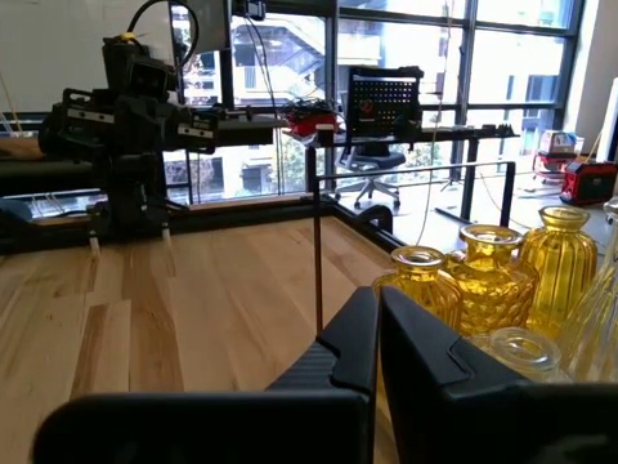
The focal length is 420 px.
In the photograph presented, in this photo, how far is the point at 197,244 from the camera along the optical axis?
0.693m

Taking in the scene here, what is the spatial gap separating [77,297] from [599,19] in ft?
18.417

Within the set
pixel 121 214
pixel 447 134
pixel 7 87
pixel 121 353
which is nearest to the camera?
pixel 121 353

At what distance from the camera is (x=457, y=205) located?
380.9 centimetres

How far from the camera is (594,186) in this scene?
3.843m

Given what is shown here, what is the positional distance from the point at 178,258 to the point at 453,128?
8.710ft

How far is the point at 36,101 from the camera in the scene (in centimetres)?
238.7

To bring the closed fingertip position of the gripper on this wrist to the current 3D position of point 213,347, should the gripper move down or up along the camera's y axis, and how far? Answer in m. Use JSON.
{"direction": "down", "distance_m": 0.096}

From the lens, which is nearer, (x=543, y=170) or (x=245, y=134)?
(x=245, y=134)

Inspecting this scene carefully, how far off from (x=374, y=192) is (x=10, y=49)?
2.902m

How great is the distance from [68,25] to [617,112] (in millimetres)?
4872

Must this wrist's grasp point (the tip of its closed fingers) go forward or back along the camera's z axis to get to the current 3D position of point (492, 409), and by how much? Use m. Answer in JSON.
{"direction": "back", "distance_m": 0.065}

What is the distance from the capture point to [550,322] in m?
0.304

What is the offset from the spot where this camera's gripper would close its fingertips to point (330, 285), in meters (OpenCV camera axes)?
(0.010, 0.051, 0.437)

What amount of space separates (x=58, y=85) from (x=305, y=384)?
2827 millimetres

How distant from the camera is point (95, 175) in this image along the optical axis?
662 mm

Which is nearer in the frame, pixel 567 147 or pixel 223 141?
pixel 223 141

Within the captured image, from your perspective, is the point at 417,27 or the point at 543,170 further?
the point at 543,170

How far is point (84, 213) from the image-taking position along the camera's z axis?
0.807 meters

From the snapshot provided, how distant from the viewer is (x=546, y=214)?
0.311 metres

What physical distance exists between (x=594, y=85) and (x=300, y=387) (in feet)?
18.846

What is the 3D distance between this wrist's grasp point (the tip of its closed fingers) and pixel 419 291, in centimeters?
16.1

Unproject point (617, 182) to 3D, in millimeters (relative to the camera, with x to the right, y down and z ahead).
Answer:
(3109, -499, 3980)

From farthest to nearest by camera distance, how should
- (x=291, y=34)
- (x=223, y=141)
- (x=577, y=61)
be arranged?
(x=577, y=61) > (x=291, y=34) > (x=223, y=141)

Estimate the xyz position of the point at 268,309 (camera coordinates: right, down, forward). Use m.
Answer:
(-0.046, 0.090, 0.490)

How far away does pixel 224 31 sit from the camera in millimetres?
1083

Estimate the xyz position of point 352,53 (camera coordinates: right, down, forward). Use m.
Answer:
(0.412, -1.682, 3.929)
